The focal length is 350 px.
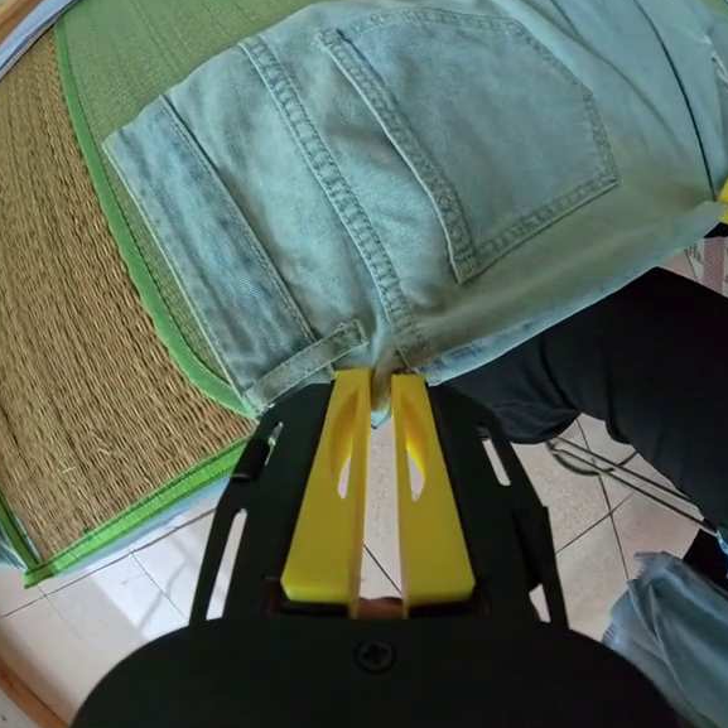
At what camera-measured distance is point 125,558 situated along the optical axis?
0.899 meters

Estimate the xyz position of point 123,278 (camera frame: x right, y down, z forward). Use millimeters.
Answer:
(-180, -66, 228)

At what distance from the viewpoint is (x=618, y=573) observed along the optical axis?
0.808 meters

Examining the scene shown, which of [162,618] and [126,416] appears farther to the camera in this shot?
[162,618]

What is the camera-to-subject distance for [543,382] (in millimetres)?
321

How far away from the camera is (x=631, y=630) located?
0.495 metres

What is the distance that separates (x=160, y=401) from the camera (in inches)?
9.01

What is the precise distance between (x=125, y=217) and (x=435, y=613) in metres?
0.305

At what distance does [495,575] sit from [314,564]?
1.43 inches

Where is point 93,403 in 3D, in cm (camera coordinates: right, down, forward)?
(-20.8, 2.7, 22.7)

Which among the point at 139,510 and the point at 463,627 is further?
the point at 139,510

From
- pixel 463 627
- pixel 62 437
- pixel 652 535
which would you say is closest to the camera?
pixel 463 627

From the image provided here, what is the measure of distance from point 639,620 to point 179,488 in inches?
34.83

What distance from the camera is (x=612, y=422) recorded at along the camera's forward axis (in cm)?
27.5

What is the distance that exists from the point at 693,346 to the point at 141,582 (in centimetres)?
143.8

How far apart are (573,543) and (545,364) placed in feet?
2.616

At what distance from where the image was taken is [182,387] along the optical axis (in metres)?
0.230

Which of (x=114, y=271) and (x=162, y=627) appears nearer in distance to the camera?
(x=114, y=271)

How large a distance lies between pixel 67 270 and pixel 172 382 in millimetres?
141

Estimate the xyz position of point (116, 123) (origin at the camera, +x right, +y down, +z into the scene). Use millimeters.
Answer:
(-209, -206, 219)

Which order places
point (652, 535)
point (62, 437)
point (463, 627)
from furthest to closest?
point (652, 535) > point (62, 437) > point (463, 627)

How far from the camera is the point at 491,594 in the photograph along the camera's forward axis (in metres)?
0.056

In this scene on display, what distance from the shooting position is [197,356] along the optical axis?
226 millimetres
